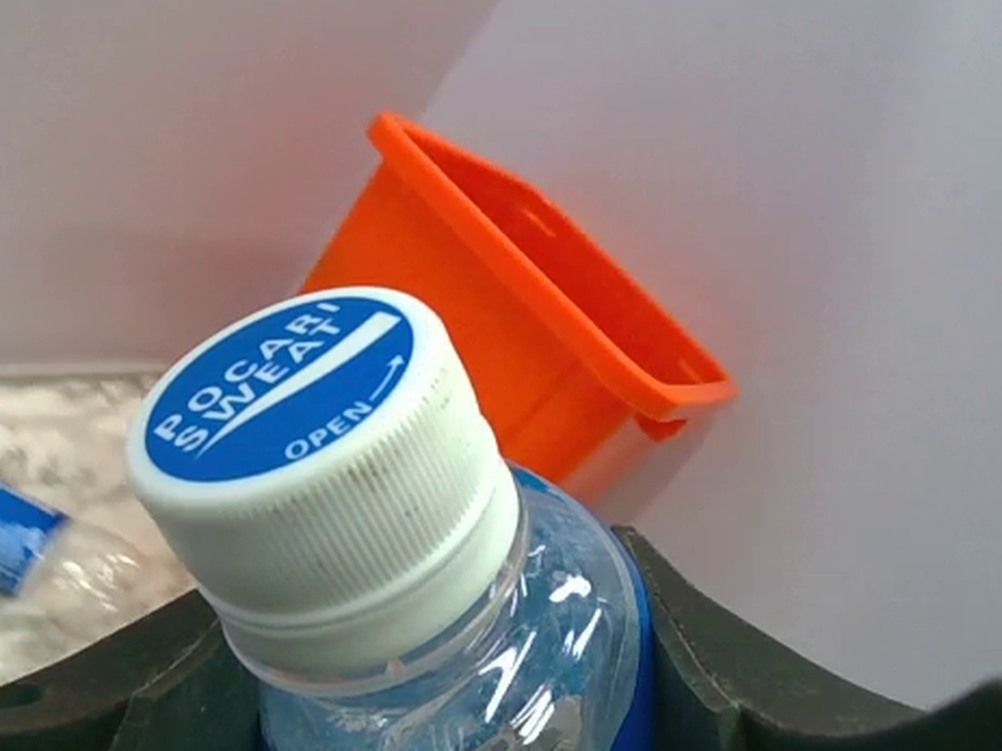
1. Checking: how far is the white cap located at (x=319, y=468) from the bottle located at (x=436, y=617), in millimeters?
21 mm
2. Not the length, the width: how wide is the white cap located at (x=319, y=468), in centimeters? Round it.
3 cm
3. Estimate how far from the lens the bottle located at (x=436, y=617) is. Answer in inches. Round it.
3 in
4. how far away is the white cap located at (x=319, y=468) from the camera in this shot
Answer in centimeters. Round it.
7 cm
